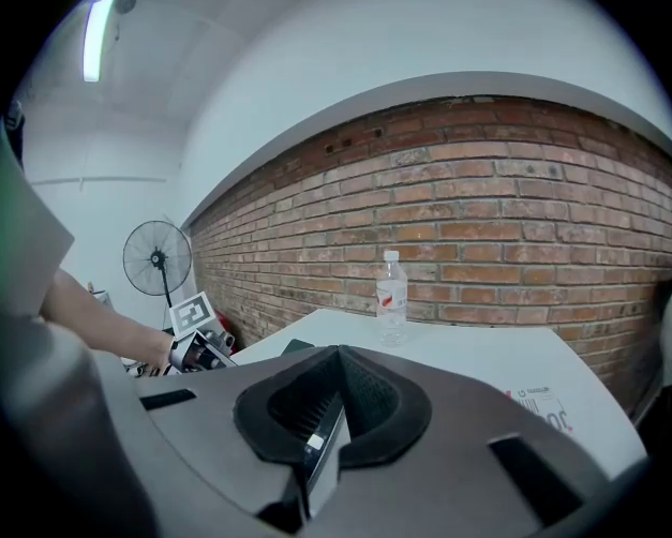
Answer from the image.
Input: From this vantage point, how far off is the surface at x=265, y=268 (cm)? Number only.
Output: 84.3
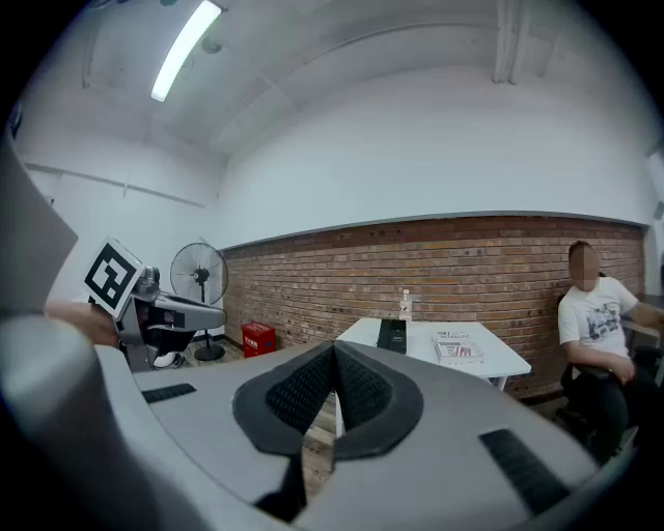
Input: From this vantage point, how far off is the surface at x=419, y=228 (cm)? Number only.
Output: 99.2
